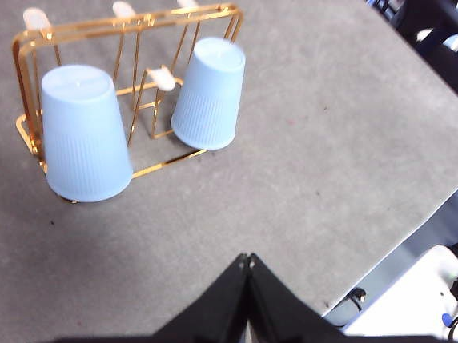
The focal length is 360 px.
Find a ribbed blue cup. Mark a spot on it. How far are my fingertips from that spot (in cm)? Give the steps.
Where the fingertips would meet: pixel (246, 265), depth ≈ 13.3 cm
Ribbed blue cup: pixel (86, 155), depth ≈ 32.9 cm
Forward = object depth − fingertip depth = 32.9 − 13.3 = 19.6 cm
Right of the fingertips ≈ -14.4 cm
Down from the fingertips ≈ -6.0 cm
Total distance = √(forward² + right² + down²) = √(19.6² + (-14.4)² + (-6.0)²) = 25.1 cm
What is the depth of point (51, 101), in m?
0.298
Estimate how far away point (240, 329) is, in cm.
11.2
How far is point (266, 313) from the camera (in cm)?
8.8
